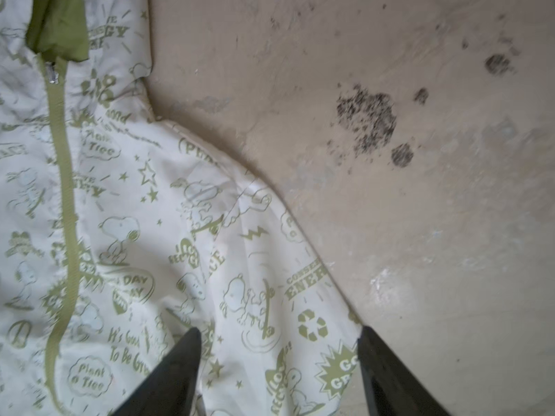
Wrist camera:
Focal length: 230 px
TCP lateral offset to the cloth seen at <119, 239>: left by 18.0cm
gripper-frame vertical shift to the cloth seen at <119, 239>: down by 5.9cm
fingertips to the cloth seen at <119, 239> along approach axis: 15.5cm
